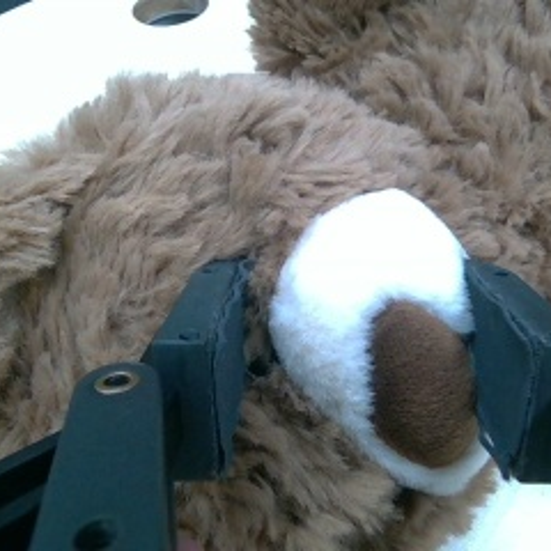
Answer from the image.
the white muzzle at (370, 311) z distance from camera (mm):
81
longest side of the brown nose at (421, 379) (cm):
2.7
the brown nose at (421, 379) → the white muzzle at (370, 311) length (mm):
14
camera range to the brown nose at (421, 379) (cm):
8.1
